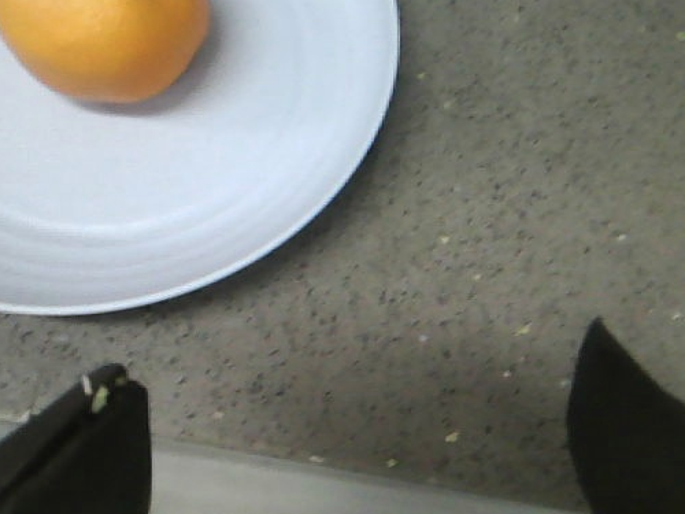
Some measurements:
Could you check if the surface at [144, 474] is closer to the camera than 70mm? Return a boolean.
false
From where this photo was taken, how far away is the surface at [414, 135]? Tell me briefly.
Roughly 271mm from the viewpoint.
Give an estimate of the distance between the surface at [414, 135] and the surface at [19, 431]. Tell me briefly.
roughly 206mm
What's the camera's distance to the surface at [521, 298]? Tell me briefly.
Maybe 251mm.
